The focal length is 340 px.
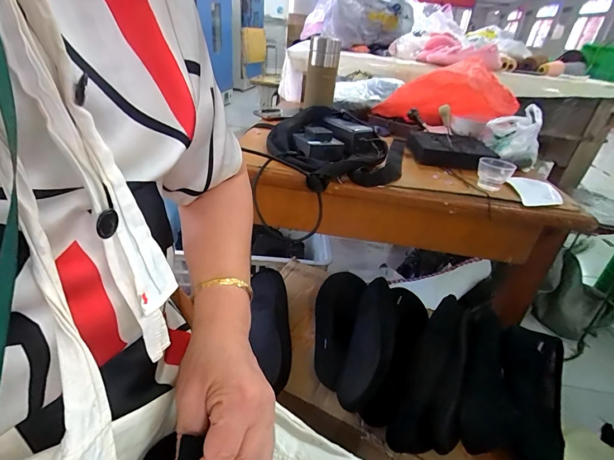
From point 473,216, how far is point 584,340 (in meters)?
0.890

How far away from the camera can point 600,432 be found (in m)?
0.860

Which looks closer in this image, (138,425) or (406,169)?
(138,425)

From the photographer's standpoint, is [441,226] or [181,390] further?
[441,226]

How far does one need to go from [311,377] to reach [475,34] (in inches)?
83.01

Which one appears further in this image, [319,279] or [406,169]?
[319,279]

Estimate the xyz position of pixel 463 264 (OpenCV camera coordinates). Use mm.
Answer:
(499, 111, 1082)

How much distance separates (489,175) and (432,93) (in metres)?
0.327

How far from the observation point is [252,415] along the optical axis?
0.802 feet

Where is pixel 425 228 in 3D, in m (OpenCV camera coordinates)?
(0.201, -0.002, 0.579)

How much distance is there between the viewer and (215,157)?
1.085ft

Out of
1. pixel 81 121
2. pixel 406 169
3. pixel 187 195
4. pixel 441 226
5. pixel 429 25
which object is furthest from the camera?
pixel 429 25

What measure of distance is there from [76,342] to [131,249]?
0.170 feet

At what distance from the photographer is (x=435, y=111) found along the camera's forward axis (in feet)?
2.573

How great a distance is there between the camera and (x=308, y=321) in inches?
25.78

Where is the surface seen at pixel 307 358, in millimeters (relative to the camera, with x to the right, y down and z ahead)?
(0, 222, 588)

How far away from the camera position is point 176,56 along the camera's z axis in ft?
0.713

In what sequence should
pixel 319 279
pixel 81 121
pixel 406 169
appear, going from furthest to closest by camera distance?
1. pixel 319 279
2. pixel 406 169
3. pixel 81 121

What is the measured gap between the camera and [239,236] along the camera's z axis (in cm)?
35.6

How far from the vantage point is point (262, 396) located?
0.838ft

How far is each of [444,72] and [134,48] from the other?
800 millimetres

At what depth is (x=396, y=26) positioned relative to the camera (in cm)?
133.3

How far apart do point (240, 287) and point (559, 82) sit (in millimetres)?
1466
